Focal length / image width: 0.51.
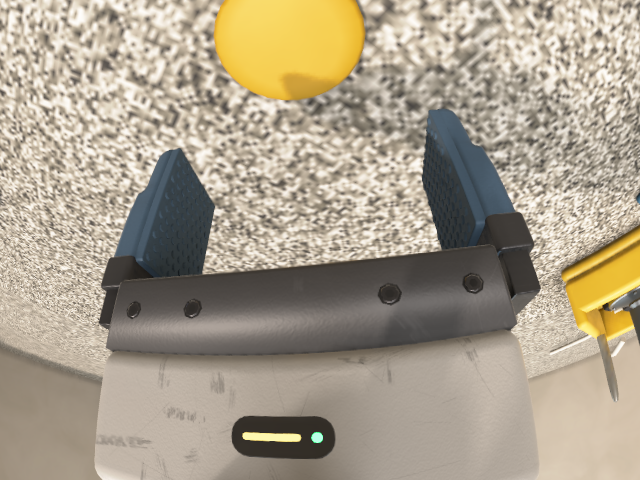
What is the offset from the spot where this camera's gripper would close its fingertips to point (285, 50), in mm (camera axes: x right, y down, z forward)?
(-14, -76, 36)

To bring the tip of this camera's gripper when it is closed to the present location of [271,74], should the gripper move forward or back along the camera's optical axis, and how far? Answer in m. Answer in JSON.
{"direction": "forward", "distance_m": 0.049}

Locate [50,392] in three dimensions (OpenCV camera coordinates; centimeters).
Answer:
(-175.3, 99.2, 143.2)

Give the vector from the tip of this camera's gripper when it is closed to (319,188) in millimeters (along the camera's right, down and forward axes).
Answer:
(5, -13, 156)

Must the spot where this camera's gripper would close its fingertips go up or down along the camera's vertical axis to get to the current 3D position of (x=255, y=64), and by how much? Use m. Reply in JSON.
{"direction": "up", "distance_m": 0.072}

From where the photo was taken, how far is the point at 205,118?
0.216 metres

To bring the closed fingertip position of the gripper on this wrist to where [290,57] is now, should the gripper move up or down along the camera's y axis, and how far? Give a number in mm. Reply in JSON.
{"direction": "up", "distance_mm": 74}

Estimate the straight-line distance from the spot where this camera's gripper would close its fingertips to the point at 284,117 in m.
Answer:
0.110

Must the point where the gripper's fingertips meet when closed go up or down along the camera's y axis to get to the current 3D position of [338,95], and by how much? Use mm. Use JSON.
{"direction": "up", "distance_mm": 66}

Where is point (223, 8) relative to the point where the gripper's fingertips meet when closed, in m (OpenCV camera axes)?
(-0.048, -0.096, 0.015)

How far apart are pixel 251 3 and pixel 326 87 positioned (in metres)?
0.071

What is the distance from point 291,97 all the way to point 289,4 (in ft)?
0.210

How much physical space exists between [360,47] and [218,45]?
0.274 feet

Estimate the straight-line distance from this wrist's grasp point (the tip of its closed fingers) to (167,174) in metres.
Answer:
0.055

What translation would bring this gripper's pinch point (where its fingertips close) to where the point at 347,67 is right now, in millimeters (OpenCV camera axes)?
(22, -73, 50)

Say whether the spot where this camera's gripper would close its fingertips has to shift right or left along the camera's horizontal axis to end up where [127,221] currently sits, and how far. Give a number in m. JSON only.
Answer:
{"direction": "left", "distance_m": 0.061}

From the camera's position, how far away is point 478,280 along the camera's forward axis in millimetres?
61

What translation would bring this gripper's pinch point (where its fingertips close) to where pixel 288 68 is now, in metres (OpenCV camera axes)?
(-0.013, -0.070, 0.046)

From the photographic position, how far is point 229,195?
28.7 cm

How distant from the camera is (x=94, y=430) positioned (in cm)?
150.5
